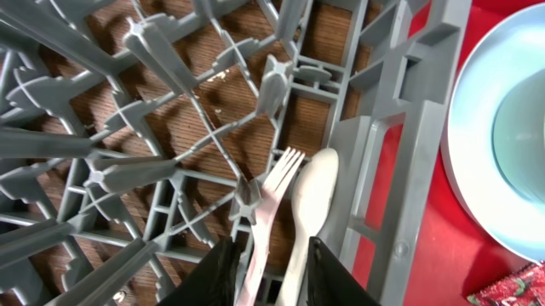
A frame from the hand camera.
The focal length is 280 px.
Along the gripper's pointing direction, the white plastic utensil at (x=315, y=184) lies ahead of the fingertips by 6.0 cm.
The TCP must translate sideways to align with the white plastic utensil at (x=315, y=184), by 2.4 cm right.
